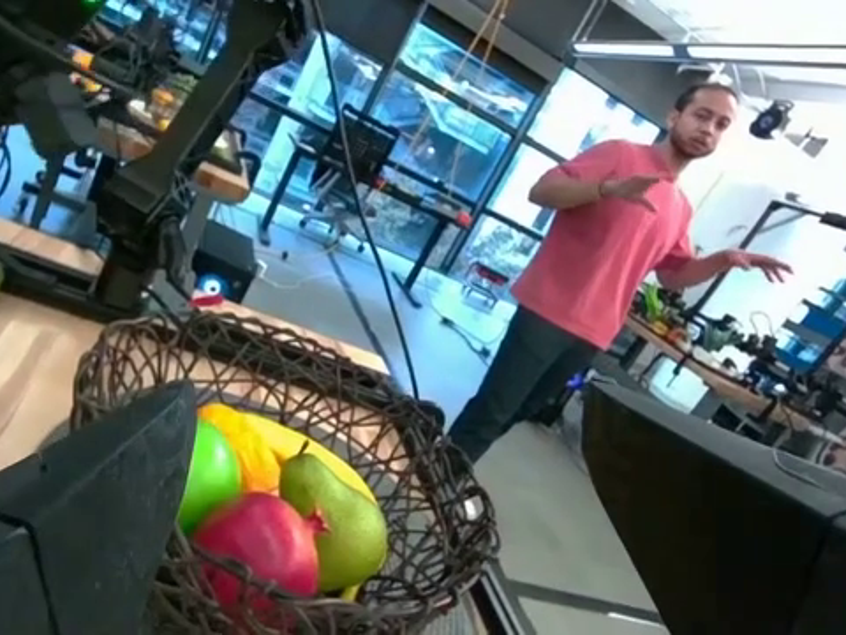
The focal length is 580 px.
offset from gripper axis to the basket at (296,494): left by 44 mm and down by 193 mm
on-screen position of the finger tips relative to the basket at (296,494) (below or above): above
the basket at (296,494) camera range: 386 mm
